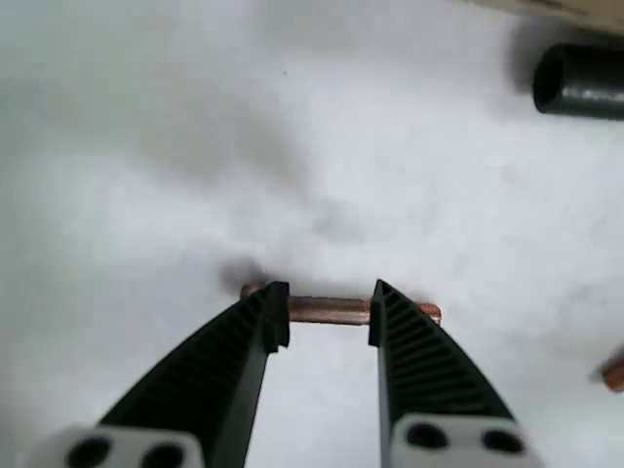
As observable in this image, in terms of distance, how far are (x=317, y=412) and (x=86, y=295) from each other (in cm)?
11.4

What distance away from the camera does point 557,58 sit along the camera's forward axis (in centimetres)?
12.3

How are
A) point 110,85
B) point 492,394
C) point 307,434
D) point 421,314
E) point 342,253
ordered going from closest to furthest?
point 492,394 → point 421,314 → point 110,85 → point 342,253 → point 307,434

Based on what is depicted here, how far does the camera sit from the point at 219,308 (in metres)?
0.180

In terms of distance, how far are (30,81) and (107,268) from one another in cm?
7.0

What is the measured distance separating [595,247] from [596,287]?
0.019 m

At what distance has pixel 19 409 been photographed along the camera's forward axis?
0.682ft

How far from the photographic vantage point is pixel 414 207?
0.160 metres

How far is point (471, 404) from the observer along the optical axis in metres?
0.084

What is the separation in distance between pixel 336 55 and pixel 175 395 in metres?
0.106

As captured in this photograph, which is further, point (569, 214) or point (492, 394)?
point (569, 214)

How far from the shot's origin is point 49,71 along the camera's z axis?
0.139 metres

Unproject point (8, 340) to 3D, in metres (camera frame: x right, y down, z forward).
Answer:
(-0.130, 0.046, 0.189)

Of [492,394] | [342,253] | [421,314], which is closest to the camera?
[492,394]

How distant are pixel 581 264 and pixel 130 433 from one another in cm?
16.5

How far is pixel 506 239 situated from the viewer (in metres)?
0.165

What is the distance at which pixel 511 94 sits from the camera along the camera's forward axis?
14.2cm

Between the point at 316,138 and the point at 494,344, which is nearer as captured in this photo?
the point at 316,138

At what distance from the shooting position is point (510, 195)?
0.514 feet

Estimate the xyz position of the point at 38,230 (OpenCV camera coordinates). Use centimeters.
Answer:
(-10.1, -0.1, 16.4)

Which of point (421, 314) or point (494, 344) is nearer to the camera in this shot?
point (421, 314)

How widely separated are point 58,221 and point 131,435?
0.377 feet

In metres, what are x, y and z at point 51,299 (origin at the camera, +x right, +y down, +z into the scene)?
(-0.105, 0.027, 0.178)
